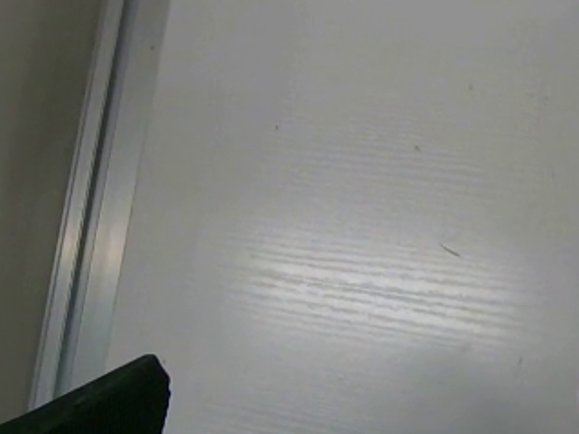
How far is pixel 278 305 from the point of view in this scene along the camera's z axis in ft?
1.26

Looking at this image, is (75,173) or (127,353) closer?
(127,353)

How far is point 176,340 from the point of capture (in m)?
0.39

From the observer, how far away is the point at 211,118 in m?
0.41

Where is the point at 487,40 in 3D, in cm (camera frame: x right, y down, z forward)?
(10.9, -9.7, 39.2)

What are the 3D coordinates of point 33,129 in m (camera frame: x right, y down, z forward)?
(-0.142, -0.048, 0.432)

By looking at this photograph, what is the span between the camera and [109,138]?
0.43m

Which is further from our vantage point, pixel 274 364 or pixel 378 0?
pixel 378 0

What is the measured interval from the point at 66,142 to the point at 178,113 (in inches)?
2.74

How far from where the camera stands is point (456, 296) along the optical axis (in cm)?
36.7

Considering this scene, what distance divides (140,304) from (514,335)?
202 millimetres

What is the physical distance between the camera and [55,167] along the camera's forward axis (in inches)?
17.06

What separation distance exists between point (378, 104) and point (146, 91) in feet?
0.43

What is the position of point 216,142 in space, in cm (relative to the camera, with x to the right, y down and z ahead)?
(-3.9, -4.0, 41.2)

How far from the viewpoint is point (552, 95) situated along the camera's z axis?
37.8cm

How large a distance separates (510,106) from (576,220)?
7.2cm

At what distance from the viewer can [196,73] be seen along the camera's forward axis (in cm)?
42.2

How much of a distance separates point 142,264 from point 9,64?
0.14m

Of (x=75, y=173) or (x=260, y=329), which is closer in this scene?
(x=260, y=329)

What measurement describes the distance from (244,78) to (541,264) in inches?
7.63

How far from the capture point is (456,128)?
1.264 ft
